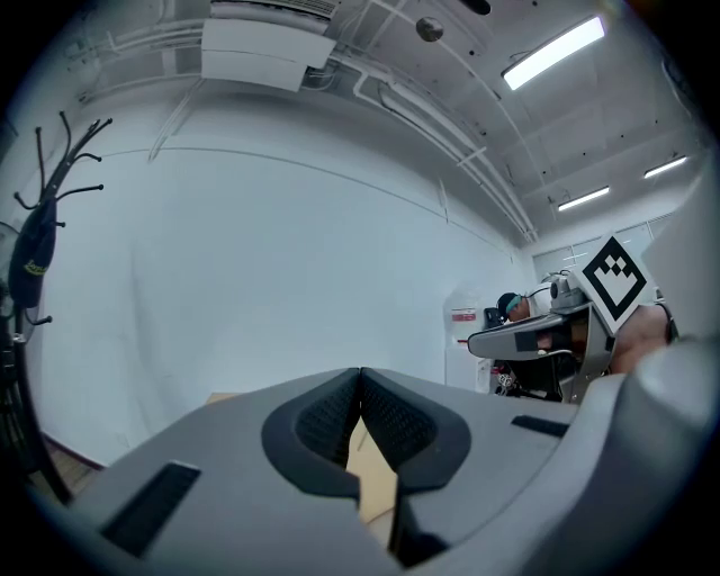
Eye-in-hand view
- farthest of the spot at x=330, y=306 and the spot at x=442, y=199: the spot at x=442, y=199
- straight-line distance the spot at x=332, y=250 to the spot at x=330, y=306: 14.3 inches
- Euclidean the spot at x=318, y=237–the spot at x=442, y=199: 71.1 inches
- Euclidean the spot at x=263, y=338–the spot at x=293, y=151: 52.3 inches
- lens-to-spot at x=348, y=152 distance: 52.1 inches
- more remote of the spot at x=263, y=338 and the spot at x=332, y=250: the spot at x=332, y=250
